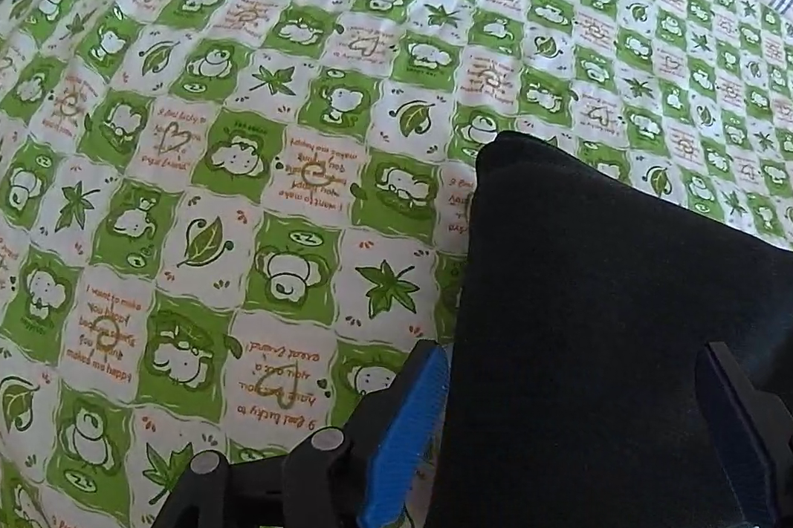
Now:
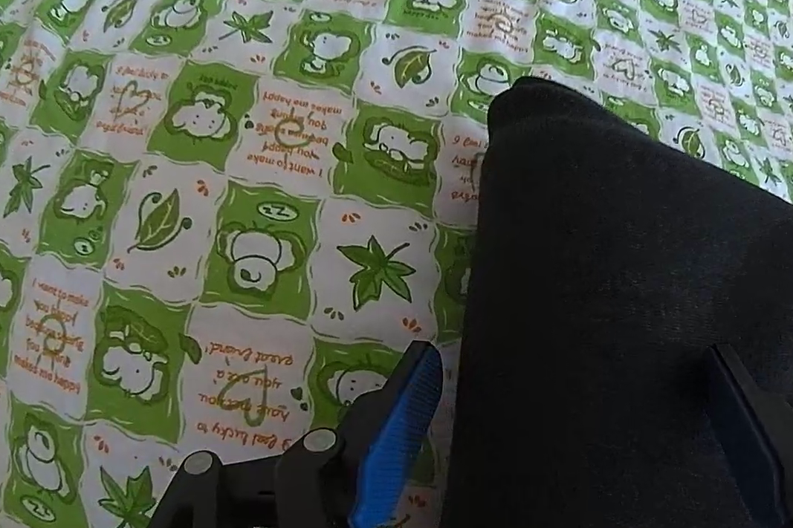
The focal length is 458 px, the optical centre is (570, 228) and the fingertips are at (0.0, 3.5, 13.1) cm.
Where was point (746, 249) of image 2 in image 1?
[702, 273]
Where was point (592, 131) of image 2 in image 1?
[560, 177]
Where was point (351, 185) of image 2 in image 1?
[366, 218]
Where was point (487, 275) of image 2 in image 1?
[474, 295]
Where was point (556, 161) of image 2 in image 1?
[531, 200]
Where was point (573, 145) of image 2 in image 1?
[545, 188]
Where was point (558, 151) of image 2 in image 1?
[533, 192]
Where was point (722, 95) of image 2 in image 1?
[692, 135]
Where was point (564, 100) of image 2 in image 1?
[536, 151]
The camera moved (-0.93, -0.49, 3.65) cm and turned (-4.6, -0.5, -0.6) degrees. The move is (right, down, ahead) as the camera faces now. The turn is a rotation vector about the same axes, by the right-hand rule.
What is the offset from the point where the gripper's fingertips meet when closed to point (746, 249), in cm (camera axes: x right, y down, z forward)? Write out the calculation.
Match in image 1: (702, 273)
Lens distortion: too large to triangulate
Depth by eye ≈ 13.9 cm
Right of the camera ≈ 5.6 cm
Down from the camera ≈ 0.7 cm
From the fingertips = (right, down, depth) − fingertips = (5.6, 0.7, 13.9) − (0.0, 3.5, 13.1) = (5.6, -2.8, 0.8) cm
Between the fingers? no
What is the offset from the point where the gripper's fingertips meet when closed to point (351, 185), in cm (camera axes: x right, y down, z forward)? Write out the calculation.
Match in image 1: (366, 218)
Lens distortion: large, but it has little effect on this depth
Without the rotation = (366, 218) rotated by (4.6, 0.5, 0.6) degrees = (370, 179)
Disparity in x = 370 − 351 = 19 px
Pixels from centre = 370 − 570 = -200 px
Depth = (focal length × move right − pixels from centre × move ahead) ÷ disparity = (458 × (-0.93) − (-200) × 3.65) ÷ 19 = (-425.94 − (-730)) ÷ 19 = 304.06 ÷ 19 = 16.0 cm
Right of the camera ≈ -8.3 cm
Down from the camera ≈ -1.6 cm
From the fingertips = (right, down, depth) − fingertips = (-8.3, -1.6, 16.0) − (0.0, 3.5, 13.1) = (-8.3, -5.1, 2.9) cm
Between the fingers? no
